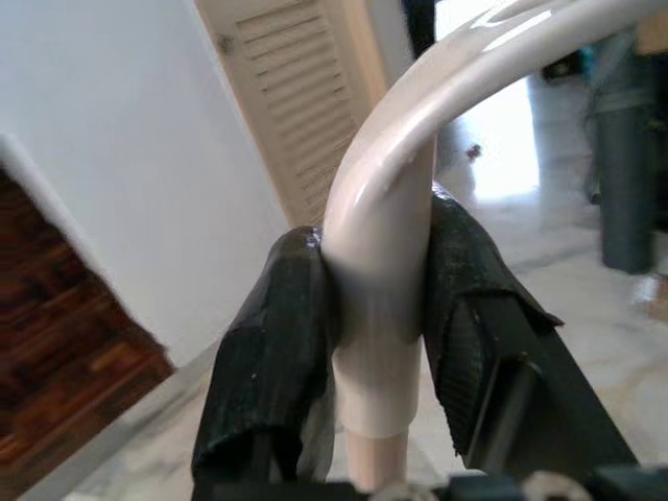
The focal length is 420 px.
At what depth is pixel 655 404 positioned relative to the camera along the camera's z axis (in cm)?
79.7

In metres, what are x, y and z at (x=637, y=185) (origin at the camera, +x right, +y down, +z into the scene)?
(0.684, -0.133, 0.938)

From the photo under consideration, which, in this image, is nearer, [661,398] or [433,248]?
[433,248]

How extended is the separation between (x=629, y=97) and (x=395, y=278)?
1.052 meters

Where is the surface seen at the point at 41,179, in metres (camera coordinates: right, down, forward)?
(-0.638, -0.144, 0.919)

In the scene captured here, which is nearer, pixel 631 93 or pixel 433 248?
pixel 433 248

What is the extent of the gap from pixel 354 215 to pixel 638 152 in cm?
109.0

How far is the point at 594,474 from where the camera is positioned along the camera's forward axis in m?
0.088

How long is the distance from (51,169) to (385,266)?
107.4 centimetres

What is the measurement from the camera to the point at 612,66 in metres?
0.856

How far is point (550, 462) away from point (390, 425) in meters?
0.037

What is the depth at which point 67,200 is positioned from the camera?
0.957 m

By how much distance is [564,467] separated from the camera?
0.294 feet

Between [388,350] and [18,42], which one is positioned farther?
[18,42]

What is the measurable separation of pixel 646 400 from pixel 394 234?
3.251 ft

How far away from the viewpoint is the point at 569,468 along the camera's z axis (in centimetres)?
8.8

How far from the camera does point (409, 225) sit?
0.233 ft

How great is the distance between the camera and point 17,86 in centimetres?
87.3

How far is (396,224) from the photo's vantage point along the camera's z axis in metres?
0.070

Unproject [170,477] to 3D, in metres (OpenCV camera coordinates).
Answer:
(-0.382, 0.549, 0.987)

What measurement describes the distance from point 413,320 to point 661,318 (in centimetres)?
107.3
